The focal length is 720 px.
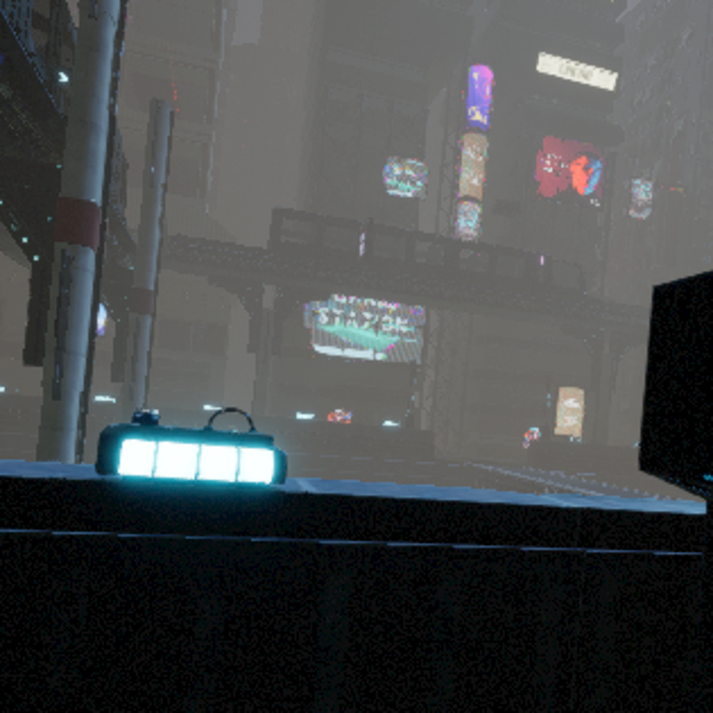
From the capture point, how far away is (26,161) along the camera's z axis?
63.2 feet

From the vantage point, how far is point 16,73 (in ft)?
53.1

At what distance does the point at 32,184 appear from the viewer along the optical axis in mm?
19236

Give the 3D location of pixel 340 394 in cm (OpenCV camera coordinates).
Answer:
(-86, 336, 5977)

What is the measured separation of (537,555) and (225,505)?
254 cm

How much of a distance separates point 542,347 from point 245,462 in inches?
2361

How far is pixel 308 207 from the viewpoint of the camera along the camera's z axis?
207ft

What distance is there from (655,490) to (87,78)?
4624cm

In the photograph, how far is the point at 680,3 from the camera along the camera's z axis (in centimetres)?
7097

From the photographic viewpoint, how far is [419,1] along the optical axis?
6302 centimetres

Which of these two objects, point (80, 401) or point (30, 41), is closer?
point (30, 41)

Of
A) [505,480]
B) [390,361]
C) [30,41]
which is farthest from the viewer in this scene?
[390,361]

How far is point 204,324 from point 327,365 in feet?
35.5

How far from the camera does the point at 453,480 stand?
159 feet

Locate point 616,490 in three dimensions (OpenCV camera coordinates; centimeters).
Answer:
(1322, 678, 3452)

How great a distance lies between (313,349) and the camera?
57.9 m

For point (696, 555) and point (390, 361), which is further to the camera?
point (390, 361)

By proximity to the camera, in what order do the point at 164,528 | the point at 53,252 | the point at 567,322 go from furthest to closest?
the point at 567,322, the point at 53,252, the point at 164,528

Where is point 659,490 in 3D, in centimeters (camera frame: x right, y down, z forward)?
(2294, 1009, 5104)

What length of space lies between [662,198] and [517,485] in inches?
1639

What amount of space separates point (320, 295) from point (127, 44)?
27.1 meters

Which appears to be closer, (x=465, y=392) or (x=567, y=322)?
(x=567, y=322)

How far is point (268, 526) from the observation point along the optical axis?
18.4 feet
